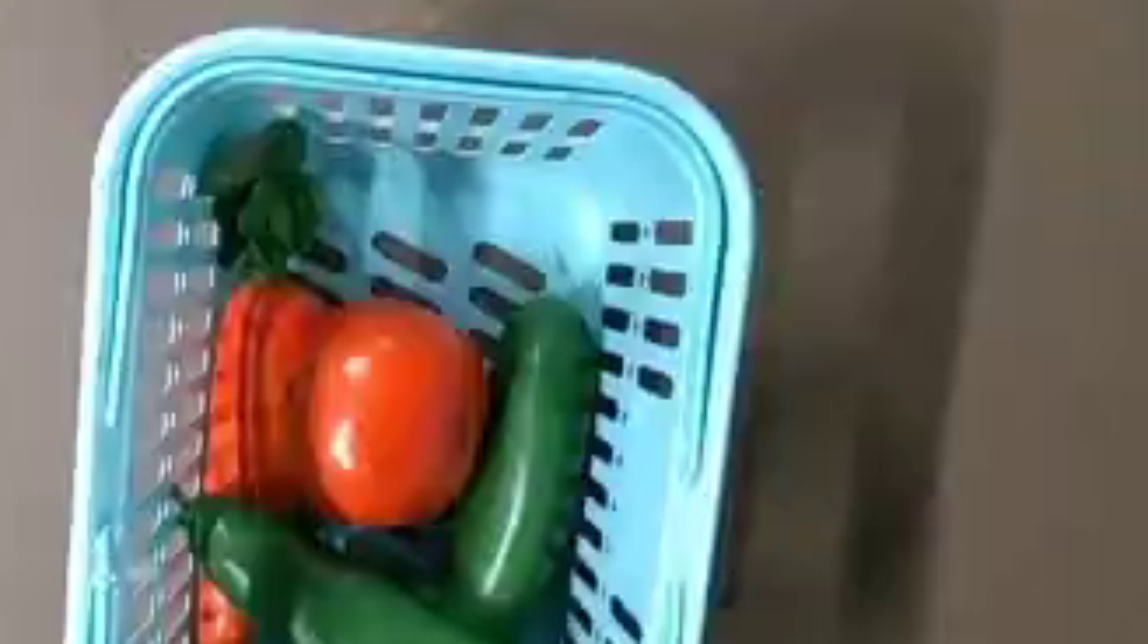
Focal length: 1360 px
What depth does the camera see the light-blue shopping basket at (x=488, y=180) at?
55.1 centimetres from the camera.
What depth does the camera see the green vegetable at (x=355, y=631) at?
50.7 centimetres from the camera.
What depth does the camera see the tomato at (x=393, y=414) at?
49.5 centimetres from the camera.
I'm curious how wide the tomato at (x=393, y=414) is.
Somewhere near 6.7 centimetres.
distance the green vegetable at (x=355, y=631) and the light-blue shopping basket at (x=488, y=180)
I'd say 19.0 centimetres.
